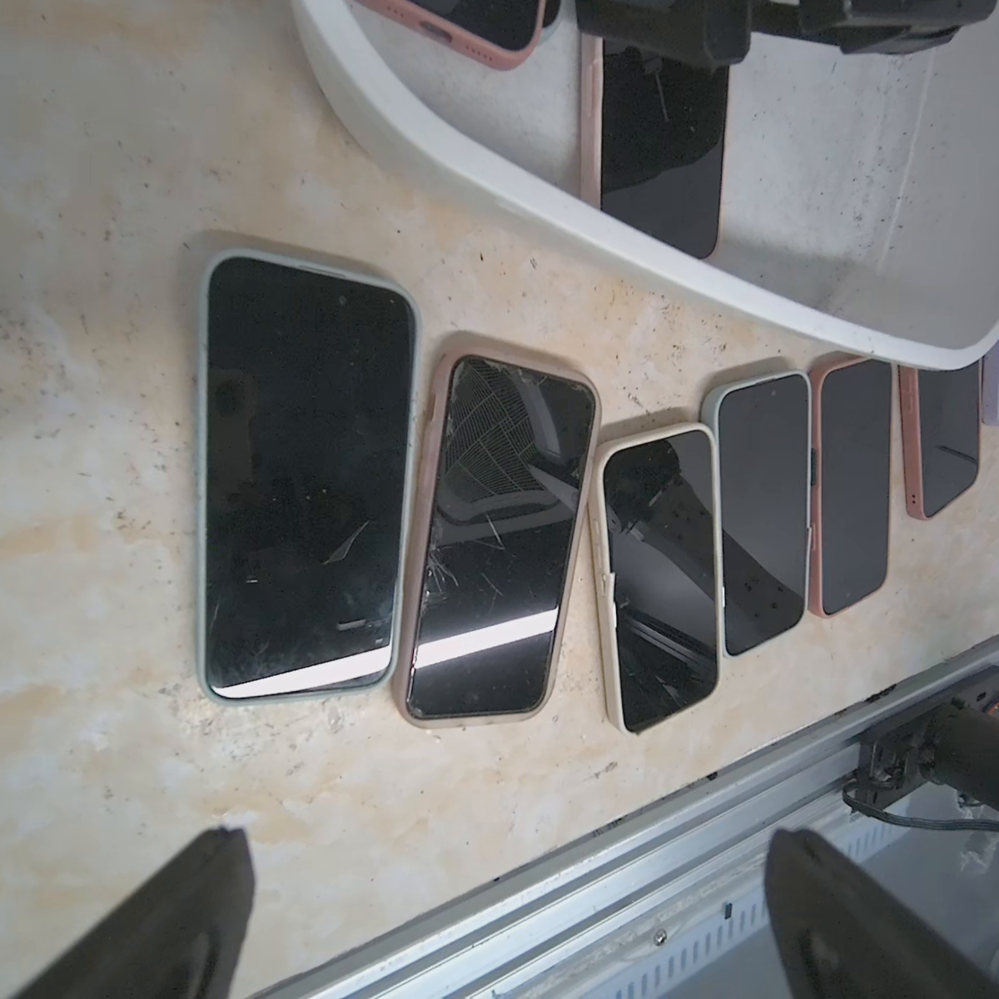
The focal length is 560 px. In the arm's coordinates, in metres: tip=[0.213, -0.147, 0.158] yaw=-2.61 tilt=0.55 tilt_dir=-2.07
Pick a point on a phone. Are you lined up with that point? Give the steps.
Phone: at (308, 330)
Spot straight below the gripper: (321, 598)
Offset right in the picture ≈ 0.001 m
Offset up in the picture ≈ 0.092 m
Picture right, in the arm's axes = (cos(yaw), sin(yaw)) = (cos(-2.61), sin(-2.61)) = (-0.862, -0.507)
Picture up, in the arm's axes = (-sin(yaw), cos(yaw)) = (0.507, -0.862)
Move = offset right * picture right + offset up * picture up = 0.001 * (-0.862, -0.507) + 0.092 * (0.507, -0.862) = (0.046, -0.080) m
Target = tip + move = (0.213, -0.147) + (0.046, -0.080) = (0.259, -0.227) m
Length of the move = sqrt(0.046^2 + (-0.080)^2) = 0.092 m
Lined up (within 0.02 m)? 0.092 >= 0.02, so no
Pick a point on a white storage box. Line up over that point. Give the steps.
White storage box: at (897, 161)
Spot straight below the gripper: (321, 598)
Offset right in the picture ≈ 0.315 m
Offset up in the picture ≈ 0.190 m
Picture right, in the arm's axes = (cos(yaw), sin(yaw)) = (cos(-2.61), sin(-2.61)) = (-0.862, -0.507)
Picture up, in the arm's axes = (-sin(yaw), cos(yaw)) = (0.507, -0.862)
Move = offset right * picture right + offset up * picture up = 0.315 * (-0.862, -0.507) + 0.190 * (0.507, -0.862) = (-0.175, -0.323) m
Target = tip + move = (0.213, -0.147) + (-0.175, -0.323) = (0.038, -0.470) m
Length of the move = sqrt((-0.175)^2 + (-0.323)^2) = 0.367 m
Lined up to begin with (within 0.02 m)? 0.367 >= 0.02, so no
